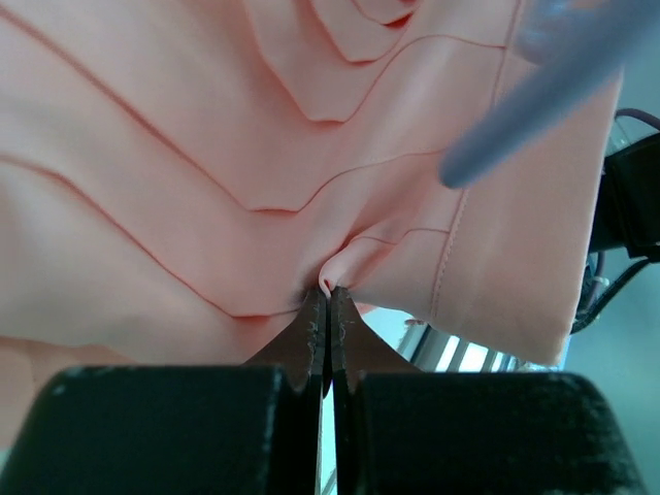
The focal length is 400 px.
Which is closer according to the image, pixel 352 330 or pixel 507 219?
pixel 352 330

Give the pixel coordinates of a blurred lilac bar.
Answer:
(537, 103)

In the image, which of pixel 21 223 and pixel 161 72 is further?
pixel 161 72

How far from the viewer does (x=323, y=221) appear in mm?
151

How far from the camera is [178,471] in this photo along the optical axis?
30 millimetres

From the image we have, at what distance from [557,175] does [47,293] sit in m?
0.178

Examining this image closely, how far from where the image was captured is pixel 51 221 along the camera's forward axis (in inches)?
5.42

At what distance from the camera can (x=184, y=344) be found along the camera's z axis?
14.7 centimetres

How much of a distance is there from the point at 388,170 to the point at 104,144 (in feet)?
0.360

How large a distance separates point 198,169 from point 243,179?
1.9cm

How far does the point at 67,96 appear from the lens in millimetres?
151

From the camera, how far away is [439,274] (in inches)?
5.38

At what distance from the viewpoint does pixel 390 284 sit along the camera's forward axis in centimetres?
14.0

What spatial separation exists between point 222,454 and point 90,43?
181mm

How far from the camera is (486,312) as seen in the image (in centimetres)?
13.6

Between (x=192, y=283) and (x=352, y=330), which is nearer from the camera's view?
(x=352, y=330)

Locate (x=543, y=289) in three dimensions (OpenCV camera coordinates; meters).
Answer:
(0.069, 0.013, 0.132)

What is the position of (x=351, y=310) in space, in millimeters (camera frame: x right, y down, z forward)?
(5, 18, 120)

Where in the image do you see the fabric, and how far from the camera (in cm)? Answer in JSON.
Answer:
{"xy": [356, 260], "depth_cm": 14.5}
